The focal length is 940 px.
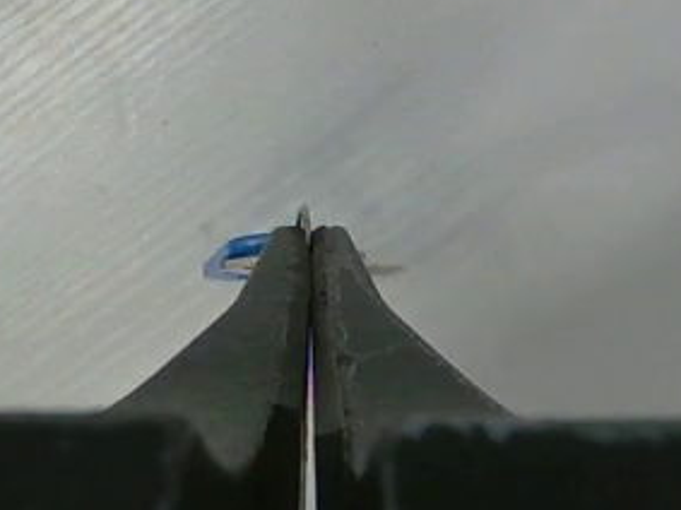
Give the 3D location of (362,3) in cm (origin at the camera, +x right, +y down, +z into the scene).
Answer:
(0.5, -5.9, 21.5)

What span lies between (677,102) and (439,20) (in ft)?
0.192

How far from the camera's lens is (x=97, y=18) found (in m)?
0.217

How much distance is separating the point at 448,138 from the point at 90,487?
0.628 feet

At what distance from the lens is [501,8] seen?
0.214m

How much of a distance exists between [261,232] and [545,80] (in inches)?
2.96

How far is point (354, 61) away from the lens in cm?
21.7

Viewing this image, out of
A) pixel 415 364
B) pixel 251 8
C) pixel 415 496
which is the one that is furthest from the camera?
pixel 251 8

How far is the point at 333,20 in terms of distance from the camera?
0.216 m

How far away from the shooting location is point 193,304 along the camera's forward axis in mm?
225

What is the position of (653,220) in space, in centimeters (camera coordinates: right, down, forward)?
(7.3, -0.8, 22.0)

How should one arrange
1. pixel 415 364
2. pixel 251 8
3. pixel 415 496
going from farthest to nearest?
1. pixel 251 8
2. pixel 415 364
3. pixel 415 496

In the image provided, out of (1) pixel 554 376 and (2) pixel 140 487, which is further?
(1) pixel 554 376

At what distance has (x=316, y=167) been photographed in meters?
0.220

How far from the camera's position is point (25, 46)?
0.715ft

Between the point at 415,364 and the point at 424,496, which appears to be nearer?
the point at 424,496

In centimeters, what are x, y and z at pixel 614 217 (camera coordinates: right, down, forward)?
(6.4, -0.9, 22.0)

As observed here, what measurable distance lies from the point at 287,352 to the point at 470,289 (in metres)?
0.132

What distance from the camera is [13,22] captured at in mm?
217

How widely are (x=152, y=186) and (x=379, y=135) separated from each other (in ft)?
0.179

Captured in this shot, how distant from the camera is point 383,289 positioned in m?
0.223

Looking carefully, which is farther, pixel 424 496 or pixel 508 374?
pixel 508 374

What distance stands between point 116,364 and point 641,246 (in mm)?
126
